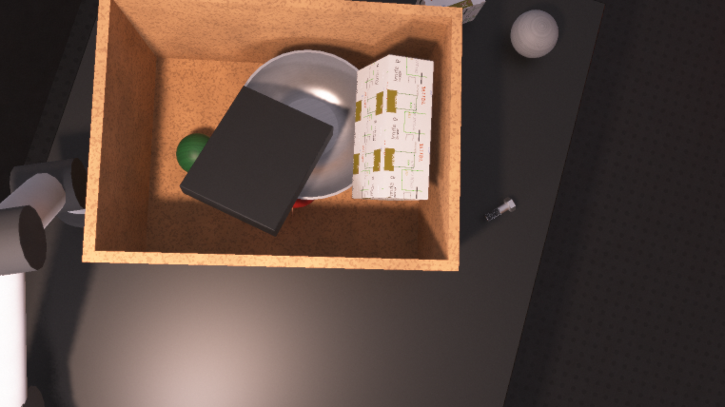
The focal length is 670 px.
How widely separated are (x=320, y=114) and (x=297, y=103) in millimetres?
33

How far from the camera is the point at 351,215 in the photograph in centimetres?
94.8

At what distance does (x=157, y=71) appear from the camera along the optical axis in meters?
0.945

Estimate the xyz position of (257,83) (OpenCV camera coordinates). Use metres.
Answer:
(-0.131, -0.150, 0.837)

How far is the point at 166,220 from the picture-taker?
0.928 m

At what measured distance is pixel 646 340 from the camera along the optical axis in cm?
166.5

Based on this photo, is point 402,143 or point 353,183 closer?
point 402,143

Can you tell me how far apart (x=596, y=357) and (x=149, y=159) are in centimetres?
122.0

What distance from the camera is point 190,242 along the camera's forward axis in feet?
3.043

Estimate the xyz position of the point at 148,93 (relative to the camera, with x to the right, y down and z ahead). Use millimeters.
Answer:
(-289, -149, 911)

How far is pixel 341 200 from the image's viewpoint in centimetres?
94.9

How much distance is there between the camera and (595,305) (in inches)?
65.49

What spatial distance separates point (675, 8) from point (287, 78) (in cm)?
133.5

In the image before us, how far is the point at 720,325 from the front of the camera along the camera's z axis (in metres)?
1.684

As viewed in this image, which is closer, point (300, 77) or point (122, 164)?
point (122, 164)

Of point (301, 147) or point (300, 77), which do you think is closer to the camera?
point (301, 147)

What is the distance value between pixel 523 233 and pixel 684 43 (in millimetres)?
1098
